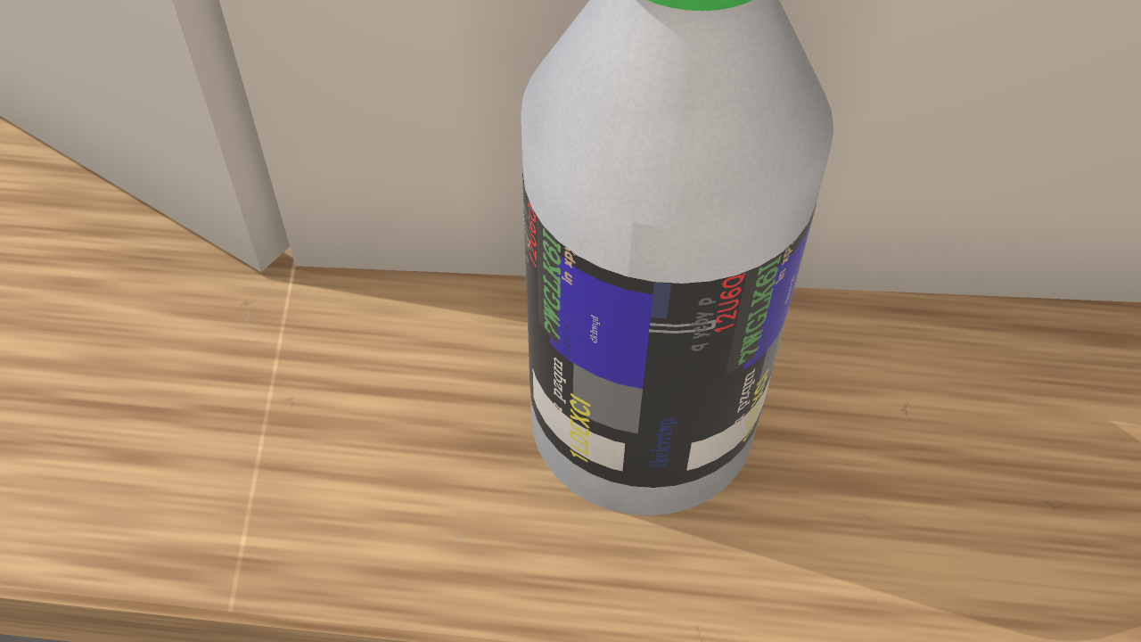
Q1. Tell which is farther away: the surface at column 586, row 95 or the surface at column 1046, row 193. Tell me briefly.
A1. I'd go with the surface at column 1046, row 193.

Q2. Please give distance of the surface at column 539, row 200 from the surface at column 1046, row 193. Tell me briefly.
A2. I'd say 157 millimetres.

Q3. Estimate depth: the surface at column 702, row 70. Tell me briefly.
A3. The camera is 191 millimetres from the surface at column 702, row 70.

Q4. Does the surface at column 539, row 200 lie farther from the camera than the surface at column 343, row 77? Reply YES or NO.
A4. NO

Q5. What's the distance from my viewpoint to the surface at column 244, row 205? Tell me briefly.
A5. 314 millimetres, roughly.

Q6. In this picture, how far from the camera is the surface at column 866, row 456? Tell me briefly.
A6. It's roughly 301 millimetres from the lens.

